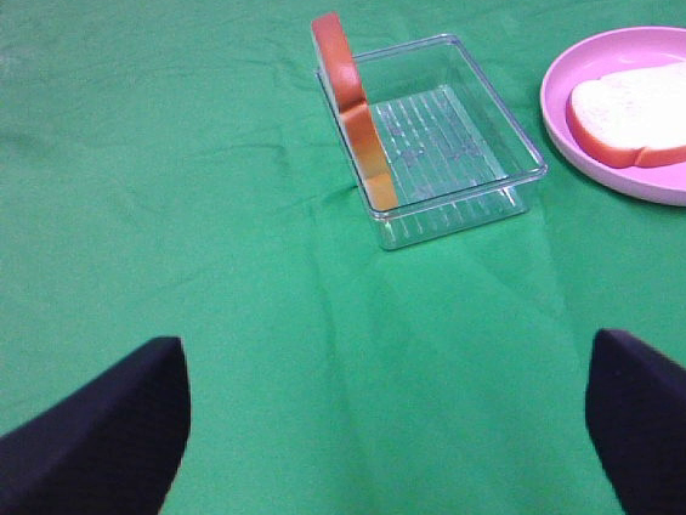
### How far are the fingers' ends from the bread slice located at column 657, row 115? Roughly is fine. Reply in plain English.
Around 18 inches, I'd say.

